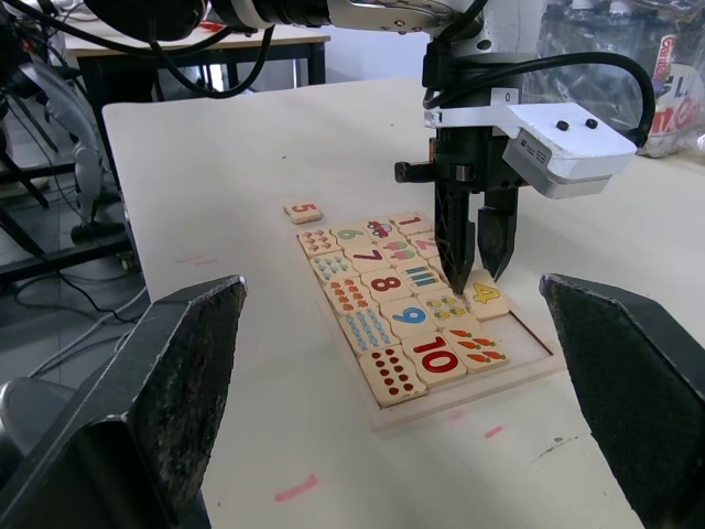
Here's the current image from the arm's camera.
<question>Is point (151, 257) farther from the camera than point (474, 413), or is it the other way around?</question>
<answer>point (151, 257)</answer>
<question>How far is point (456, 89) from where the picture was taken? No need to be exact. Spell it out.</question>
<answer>nine inches</answer>
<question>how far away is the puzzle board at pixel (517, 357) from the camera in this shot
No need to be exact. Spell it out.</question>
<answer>ten inches</answer>
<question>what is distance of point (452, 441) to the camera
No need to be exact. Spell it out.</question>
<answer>eight inches</answer>
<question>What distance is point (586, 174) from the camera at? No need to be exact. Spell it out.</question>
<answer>seven inches</answer>
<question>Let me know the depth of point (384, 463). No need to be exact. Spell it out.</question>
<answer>eight inches</answer>
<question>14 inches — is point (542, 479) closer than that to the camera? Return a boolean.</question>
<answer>true</answer>
